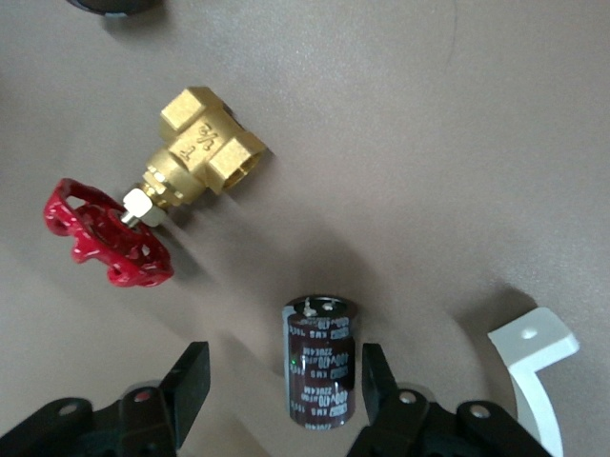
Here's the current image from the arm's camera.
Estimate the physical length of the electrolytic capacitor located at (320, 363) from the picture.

2.1 in

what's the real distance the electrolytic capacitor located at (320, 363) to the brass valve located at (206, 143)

3.6 in

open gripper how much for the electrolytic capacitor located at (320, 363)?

1.1 in

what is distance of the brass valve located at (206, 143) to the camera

5.2 in

